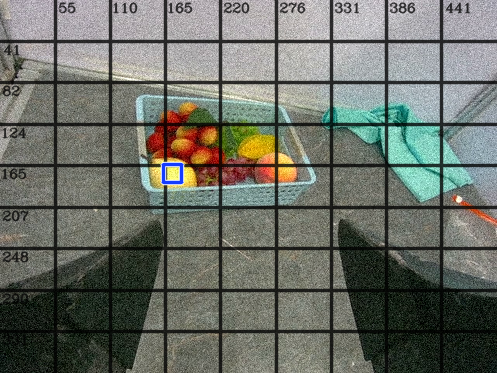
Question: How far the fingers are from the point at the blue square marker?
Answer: Around 34.3 centimeters

